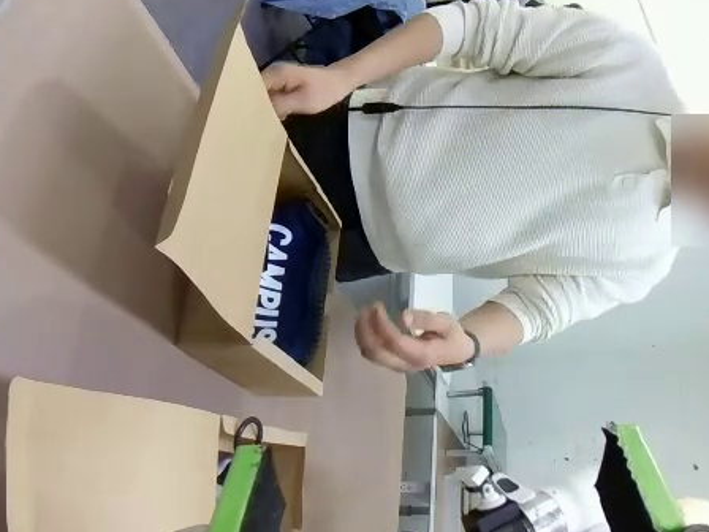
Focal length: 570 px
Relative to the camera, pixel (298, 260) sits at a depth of 68.1 cm.
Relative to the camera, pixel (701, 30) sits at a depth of 258.5 cm.
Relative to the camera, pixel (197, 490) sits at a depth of 41.3 cm.
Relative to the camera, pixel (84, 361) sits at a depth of 42.8 cm.
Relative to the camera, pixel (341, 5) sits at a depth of 232.1 cm.
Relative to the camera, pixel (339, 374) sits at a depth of 96.0 cm.
